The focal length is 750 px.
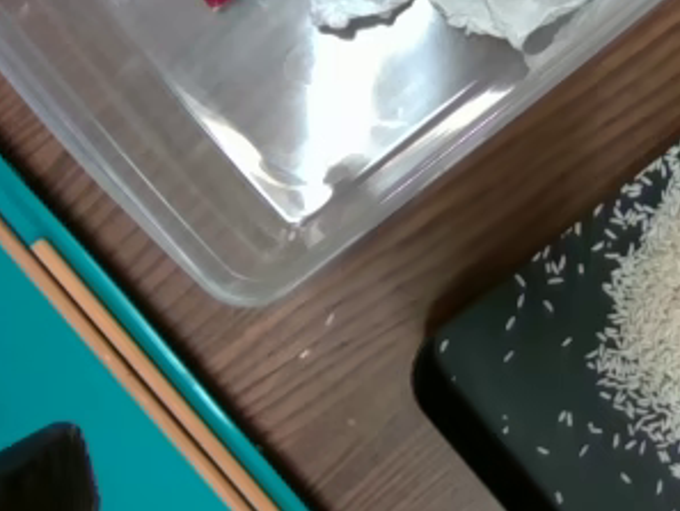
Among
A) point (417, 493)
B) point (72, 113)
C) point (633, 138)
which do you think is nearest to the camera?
point (72, 113)

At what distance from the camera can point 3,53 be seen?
239 mm

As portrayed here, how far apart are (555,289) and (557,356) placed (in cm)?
3.2

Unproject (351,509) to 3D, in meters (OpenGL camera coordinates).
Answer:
(0.007, -0.120, -0.366)

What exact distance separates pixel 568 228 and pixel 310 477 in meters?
0.169

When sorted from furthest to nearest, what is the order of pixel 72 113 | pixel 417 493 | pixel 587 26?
pixel 417 493, pixel 587 26, pixel 72 113

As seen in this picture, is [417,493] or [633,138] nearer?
[633,138]

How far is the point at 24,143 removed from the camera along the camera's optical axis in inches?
13.83

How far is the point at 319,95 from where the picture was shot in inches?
13.14

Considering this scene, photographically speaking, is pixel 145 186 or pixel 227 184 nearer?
pixel 145 186

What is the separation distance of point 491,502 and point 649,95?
207 millimetres

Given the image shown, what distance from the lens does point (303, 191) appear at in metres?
0.343

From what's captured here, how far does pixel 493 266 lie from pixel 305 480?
13.4 cm

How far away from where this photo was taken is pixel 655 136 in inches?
12.73

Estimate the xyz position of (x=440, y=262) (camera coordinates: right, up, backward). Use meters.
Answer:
(0.047, -0.003, -0.343)

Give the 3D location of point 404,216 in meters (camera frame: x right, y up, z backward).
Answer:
(0.030, 0.018, -0.341)

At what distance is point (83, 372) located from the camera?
0.363m

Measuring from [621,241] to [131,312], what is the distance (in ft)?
0.729

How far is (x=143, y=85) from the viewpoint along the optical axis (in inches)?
13.22

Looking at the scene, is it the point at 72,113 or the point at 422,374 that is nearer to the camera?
the point at 72,113

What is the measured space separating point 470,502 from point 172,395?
0.148m

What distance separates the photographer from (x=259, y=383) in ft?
1.180

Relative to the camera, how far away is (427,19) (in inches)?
12.65
